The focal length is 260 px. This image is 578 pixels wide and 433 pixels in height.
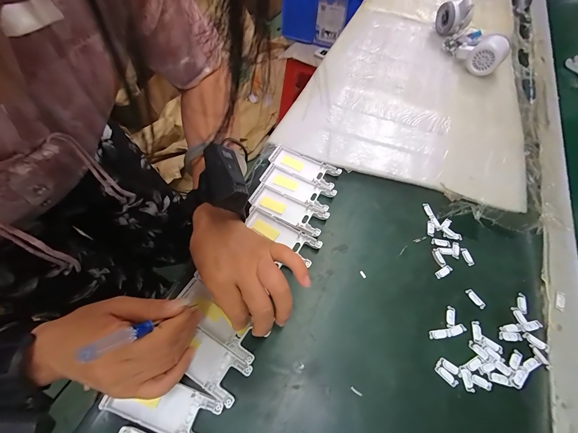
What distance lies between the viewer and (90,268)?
51.3 cm

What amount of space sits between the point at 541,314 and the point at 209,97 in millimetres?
462

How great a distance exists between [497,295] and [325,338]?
0.213 m

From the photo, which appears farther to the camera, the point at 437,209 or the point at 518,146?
the point at 518,146

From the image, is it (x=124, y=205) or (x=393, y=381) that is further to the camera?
(x=124, y=205)

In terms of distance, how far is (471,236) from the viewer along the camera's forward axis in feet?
1.159

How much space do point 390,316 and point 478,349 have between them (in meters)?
0.095

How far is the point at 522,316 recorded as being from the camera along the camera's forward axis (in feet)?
0.989

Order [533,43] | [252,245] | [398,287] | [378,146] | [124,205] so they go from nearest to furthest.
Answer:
[252,245]
[398,287]
[378,146]
[124,205]
[533,43]

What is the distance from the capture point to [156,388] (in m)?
0.234

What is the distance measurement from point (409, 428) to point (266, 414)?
13.7 centimetres

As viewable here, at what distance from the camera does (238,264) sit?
9.42 inches

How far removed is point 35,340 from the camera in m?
0.215

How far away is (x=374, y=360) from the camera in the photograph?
280 millimetres

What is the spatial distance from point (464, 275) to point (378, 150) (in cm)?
20.8

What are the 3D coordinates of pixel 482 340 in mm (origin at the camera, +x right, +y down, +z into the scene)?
(213, 136, 290)

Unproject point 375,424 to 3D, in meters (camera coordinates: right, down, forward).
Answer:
(0.084, 0.201, 0.253)

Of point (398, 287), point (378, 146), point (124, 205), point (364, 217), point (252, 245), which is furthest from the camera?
point (124, 205)

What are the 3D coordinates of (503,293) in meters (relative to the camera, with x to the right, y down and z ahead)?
(0.258, 0.092, 0.317)

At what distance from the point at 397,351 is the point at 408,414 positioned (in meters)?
0.055

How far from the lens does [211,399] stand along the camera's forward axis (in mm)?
248

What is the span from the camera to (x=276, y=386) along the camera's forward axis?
0.866 feet
